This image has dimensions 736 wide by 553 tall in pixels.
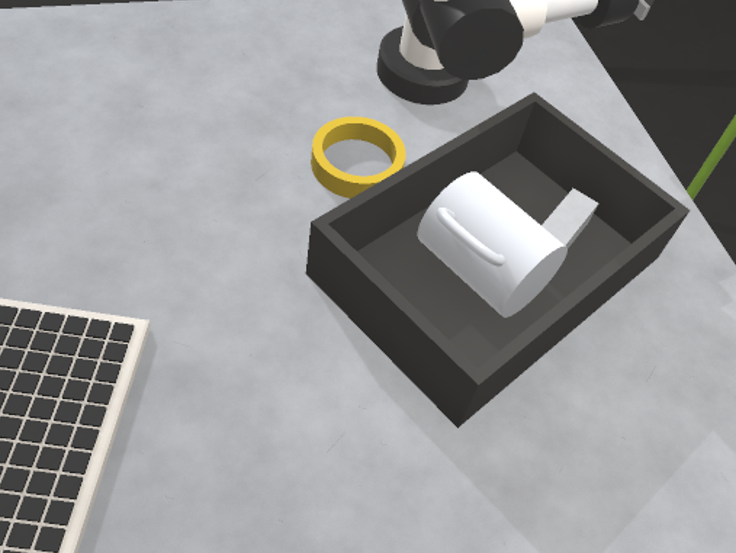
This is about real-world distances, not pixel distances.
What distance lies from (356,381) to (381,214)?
0.526ft

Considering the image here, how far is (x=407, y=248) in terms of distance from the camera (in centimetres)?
76.3

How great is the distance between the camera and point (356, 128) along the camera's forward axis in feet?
2.737

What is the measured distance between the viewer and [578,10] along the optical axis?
31.56 inches

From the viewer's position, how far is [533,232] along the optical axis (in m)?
0.683

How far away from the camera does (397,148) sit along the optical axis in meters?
0.813

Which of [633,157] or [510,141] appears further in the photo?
[633,157]

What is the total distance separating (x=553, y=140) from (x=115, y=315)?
1.521 ft

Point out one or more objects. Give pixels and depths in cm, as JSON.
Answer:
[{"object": "mug", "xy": [503, 238], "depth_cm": 67.9}]

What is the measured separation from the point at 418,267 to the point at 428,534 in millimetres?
253

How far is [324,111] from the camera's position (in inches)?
34.18

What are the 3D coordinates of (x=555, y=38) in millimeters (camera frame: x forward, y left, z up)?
(1002, -240, 305)

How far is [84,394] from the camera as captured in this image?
620 mm

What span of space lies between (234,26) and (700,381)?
0.643 meters

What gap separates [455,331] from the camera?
713mm

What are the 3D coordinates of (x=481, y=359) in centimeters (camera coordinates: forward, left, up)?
(69.9, -10.1, -7.3)
